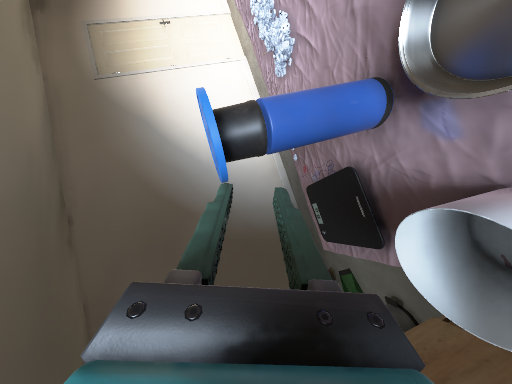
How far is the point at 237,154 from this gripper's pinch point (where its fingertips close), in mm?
87

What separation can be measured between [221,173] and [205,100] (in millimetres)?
78

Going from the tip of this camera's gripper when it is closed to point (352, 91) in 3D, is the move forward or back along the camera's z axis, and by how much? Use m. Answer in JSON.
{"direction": "forward", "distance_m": 0.083}

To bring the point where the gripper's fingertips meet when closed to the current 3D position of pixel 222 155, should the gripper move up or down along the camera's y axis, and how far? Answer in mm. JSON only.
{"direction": "up", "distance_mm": 41}

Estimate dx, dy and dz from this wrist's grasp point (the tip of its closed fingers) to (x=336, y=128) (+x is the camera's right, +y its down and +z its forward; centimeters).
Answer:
(11.5, -9.0, 9.0)

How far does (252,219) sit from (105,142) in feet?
6.665

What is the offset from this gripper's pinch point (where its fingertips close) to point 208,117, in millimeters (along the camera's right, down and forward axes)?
(-46, -77, 19)

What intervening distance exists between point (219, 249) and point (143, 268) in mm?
2475

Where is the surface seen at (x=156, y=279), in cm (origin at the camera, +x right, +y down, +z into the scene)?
(-111.5, 98.1, 207.2)

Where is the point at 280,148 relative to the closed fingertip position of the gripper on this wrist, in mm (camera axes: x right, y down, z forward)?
(36, -61, 85)

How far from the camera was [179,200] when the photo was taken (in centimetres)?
226.5

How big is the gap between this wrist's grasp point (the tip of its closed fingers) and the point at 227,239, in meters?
2.209

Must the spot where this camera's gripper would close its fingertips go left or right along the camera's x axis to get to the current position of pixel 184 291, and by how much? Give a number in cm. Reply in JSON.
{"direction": "left", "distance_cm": 1.9}

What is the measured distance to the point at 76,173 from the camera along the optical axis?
213.9cm

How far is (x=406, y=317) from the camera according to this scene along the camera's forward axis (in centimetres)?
119.0

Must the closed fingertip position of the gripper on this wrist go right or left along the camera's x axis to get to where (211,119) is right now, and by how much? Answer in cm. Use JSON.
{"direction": "left", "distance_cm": 4.3}

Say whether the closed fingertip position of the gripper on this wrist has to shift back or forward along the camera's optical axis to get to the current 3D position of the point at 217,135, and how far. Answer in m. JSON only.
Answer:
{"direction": "forward", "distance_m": 0.022}

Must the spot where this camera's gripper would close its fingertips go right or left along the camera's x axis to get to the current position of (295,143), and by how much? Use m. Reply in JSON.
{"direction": "right", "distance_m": 0.057}

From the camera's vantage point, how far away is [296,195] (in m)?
2.414

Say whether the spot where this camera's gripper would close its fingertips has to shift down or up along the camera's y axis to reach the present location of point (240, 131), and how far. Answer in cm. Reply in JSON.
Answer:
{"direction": "up", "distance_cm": 7.3}
